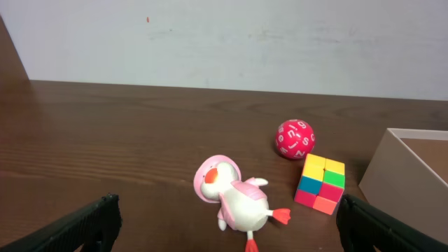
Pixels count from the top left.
Q: To push the colour cube at (x=320, y=186) toward the gripper, which side of it should your hand go on, left or right, as seen from the camera?
1: right
2: left
A: 1
Q: If a cursor that belongs on the colour cube at (x=320, y=186) sat on the duck instead, which way would it be off, right or left?
1: right
2: left
A: 2
Q: Suppose the image is cut down the middle and the two halves trade places. Would the red toy then sit in the left-hand half?
1: yes
2: no
A: 1
Q: If you read the image row by row starting at the top edge, which of the red toy or the duck comes up first?
1: the duck
2: the red toy
A: 2
Q: If the items were numbered upward starting from the bottom of the picture, which of the red toy or the colour cube at (x=320, y=186) gets the larger number?
1: the red toy
2: the colour cube
A: 1
